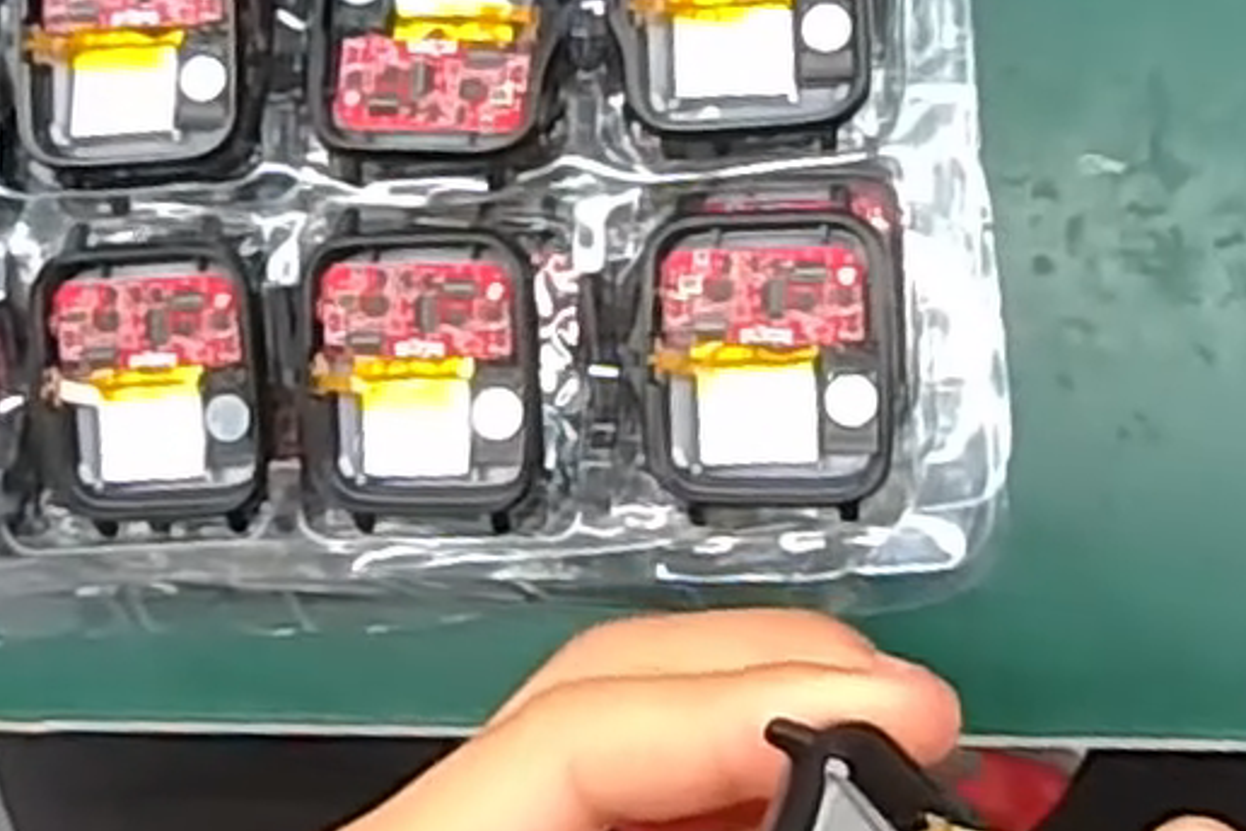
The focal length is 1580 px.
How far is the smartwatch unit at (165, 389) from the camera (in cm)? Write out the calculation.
Edges: (154, 255), (154, 525)
Actual size ≈ 4.3 cm
Size in pixels = 525 − 255 = 270 px
Distance from the camera = focal length × actual size / size in pixels = 1580 × 4.3 / 270 = 25.2 cm
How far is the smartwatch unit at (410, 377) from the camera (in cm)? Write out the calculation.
Edges: (423, 238), (423, 514)
Actual size ≈ 4.3 cm
Size in pixels = 514 − 238 = 276 px
Distance from the camera = focal length × actual size / size in pixels = 1580 × 4.3 / 276 = 24.6 cm
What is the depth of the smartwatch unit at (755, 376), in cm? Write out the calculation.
Edges: (771, 211), (771, 507)
Actual size ≈ 4.4 cm
Size in pixels = 507 − 211 = 296 px
Distance from the camera = focal length × actual size / size in pixels = 1580 × 4.4 / 296 = 23.5 cm
